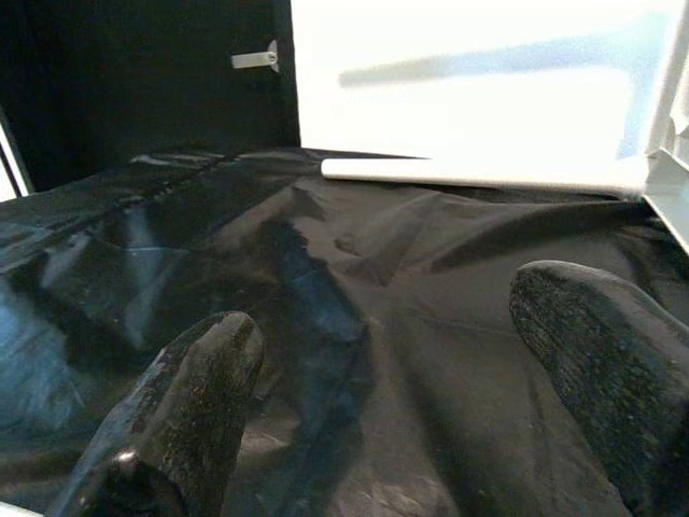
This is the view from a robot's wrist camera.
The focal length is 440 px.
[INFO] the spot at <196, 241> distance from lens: 44.5 centimeters
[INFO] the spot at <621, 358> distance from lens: 6.6 centimeters
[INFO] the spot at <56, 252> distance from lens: 40.8 centimeters
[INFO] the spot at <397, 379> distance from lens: 27.7 centimeters
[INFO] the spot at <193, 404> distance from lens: 6.7 centimeters
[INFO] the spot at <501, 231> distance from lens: 43.1 centimeters
